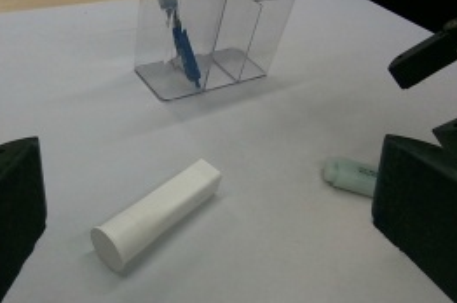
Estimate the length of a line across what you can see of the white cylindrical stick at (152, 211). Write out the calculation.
Physical span ≈ 8.8 cm
Opposite edges: (99, 257), (208, 164)
Apparent span = √((208 − 99)² + (257 − 164)²) = 143 px
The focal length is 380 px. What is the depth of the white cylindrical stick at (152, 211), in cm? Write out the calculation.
Distance = focal length × physical span / apparent span = 380 × 8.8 / 143 = 23.4 cm
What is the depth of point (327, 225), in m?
0.253
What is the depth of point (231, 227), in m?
0.241
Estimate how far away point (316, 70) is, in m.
0.413
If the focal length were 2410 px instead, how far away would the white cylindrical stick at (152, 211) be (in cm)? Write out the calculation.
Distance = focal length × physical span / apparent span = 2410 × 8.8 / 143 = 148.3 cm
